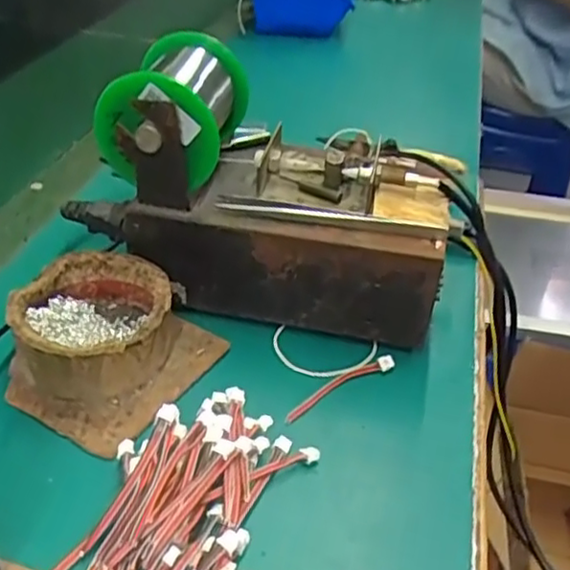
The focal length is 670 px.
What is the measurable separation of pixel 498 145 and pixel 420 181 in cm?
115.6

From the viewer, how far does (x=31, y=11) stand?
1092mm

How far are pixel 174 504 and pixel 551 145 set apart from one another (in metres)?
1.429

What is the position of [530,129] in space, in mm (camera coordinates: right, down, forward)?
(505, -320, 1404)

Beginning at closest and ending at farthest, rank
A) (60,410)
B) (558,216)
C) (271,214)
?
(60,410) < (271,214) < (558,216)

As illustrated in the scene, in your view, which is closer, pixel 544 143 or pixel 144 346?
pixel 144 346

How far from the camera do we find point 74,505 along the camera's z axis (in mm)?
300

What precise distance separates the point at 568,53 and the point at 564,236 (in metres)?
0.358

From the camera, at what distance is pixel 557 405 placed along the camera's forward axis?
105.8 centimetres

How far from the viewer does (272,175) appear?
401 millimetres

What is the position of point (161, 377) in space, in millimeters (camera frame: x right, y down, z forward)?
(-67, 50, 359)

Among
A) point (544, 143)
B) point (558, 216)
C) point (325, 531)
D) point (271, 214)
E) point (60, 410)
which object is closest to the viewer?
point (325, 531)

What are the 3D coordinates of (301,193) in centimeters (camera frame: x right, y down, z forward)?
(0.9, -5.3, 39.0)

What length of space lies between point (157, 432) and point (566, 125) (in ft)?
4.449

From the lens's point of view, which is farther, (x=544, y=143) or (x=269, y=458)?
(x=544, y=143)

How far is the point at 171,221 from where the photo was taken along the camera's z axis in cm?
37.2

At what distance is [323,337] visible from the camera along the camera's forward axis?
0.401 m

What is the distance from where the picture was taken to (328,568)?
0.282m

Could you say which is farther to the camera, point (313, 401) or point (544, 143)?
point (544, 143)

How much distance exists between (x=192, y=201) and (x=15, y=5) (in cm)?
89.1

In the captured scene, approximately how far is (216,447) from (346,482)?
6.6 cm

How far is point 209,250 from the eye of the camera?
0.378 metres

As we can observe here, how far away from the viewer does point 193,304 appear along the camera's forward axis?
404mm
